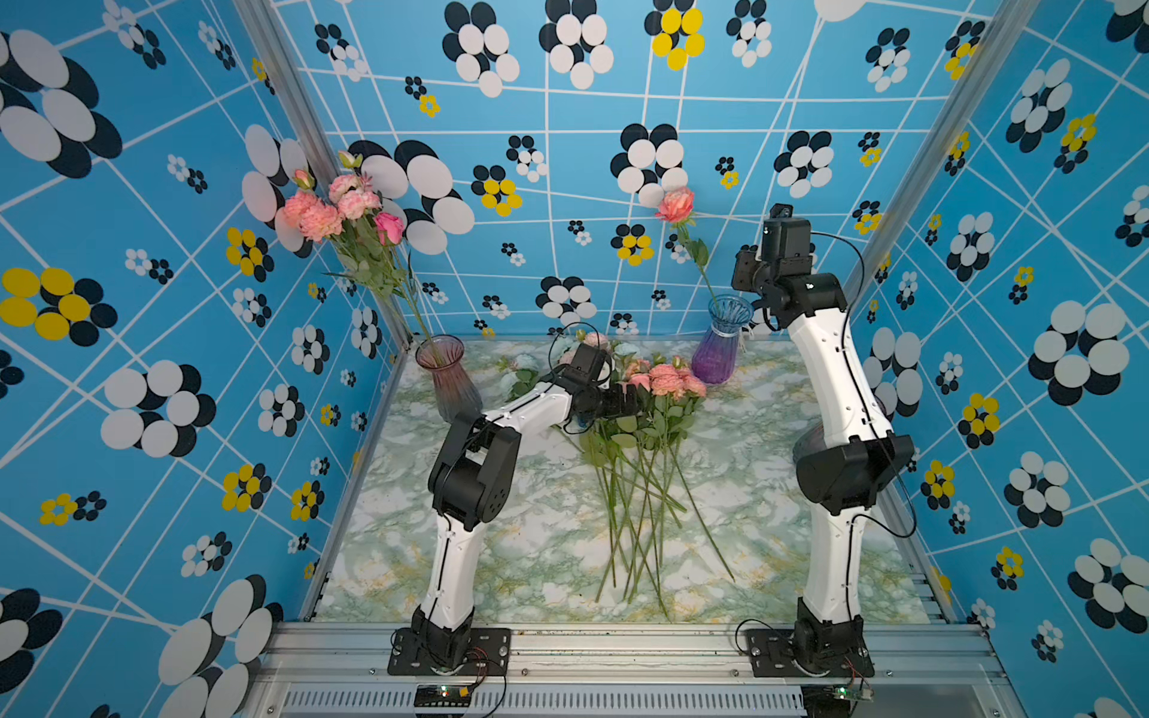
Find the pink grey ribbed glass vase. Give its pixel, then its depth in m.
(459, 403), 0.992 m
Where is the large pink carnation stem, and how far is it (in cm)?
(312, 218), 74.5 cm
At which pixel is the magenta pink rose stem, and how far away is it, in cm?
(389, 227), 79.8 cm
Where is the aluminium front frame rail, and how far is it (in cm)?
(330, 671), 74.6 cm
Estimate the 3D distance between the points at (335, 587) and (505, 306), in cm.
73.4
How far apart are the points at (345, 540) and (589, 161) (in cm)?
91.2
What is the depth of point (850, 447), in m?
0.523
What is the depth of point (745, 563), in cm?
85.2
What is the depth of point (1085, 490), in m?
0.617
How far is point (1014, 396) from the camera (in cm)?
71.6
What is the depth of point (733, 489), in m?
0.947
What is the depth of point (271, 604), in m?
0.770
